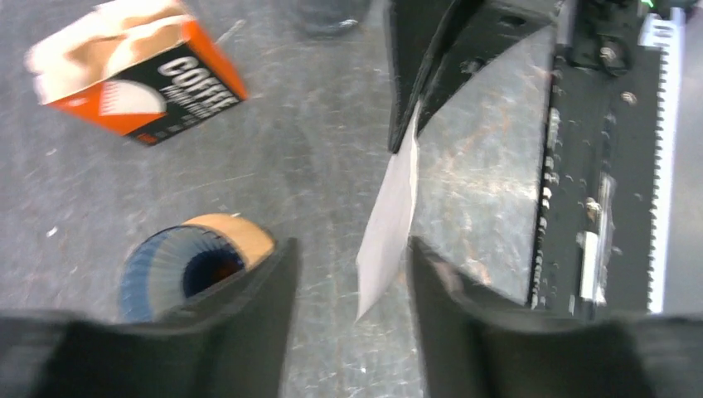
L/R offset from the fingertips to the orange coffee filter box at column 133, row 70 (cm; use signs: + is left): +18.8
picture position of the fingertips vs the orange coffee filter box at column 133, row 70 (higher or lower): lower
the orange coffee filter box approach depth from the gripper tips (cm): 20.0
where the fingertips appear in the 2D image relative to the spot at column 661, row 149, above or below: below
